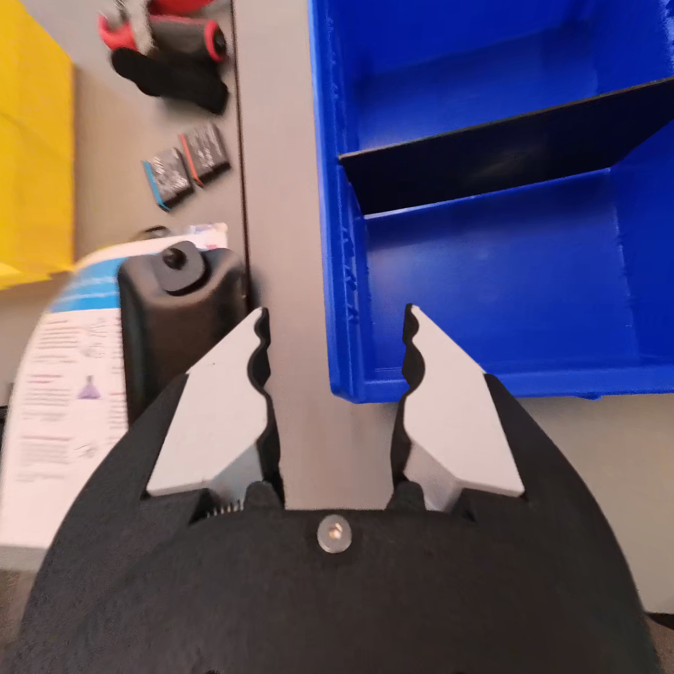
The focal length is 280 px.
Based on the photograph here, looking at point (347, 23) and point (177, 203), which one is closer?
point (347, 23)

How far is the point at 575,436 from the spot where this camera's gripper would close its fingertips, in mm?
200

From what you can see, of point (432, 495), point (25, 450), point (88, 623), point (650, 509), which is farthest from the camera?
point (25, 450)

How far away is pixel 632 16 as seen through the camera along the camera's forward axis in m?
0.18

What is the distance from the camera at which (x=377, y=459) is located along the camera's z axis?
0.23m

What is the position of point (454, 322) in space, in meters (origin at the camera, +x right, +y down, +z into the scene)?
(0.093, -0.012, 0.224)

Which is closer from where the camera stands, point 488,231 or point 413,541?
point 413,541

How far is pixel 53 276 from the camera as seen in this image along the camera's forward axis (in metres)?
0.33

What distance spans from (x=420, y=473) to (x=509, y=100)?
0.30m

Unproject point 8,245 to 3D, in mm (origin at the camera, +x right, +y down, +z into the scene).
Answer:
(-305, -85, 263)

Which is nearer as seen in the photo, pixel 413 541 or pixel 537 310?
pixel 413 541

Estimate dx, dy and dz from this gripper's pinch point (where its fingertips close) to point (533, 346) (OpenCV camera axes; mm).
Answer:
(146, 22, 60)

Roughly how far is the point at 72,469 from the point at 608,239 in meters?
0.48

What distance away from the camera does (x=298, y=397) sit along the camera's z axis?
0.809 feet

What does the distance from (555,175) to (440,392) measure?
0.22 metres

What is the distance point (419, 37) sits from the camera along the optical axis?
0.739 feet

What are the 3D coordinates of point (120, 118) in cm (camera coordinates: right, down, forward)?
(-25.1, -25.4, 32.8)

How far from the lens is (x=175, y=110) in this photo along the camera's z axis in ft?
1.03

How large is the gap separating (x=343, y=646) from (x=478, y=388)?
67 millimetres

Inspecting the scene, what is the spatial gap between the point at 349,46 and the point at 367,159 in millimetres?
139

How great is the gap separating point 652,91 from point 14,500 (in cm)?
55.0

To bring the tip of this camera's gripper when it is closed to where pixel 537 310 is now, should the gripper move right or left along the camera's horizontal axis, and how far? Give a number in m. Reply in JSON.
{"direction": "right", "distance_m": 0.150}

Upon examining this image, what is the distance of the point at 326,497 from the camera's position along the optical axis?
0.774 feet

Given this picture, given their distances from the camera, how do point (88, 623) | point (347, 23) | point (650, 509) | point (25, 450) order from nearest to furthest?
1. point (88, 623)
2. point (650, 509)
3. point (347, 23)
4. point (25, 450)

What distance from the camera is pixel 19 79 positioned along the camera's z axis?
0.28 metres

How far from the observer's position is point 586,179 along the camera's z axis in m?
0.21

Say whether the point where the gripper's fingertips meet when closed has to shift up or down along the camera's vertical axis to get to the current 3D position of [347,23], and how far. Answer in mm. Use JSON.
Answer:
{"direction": "up", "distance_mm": 221}
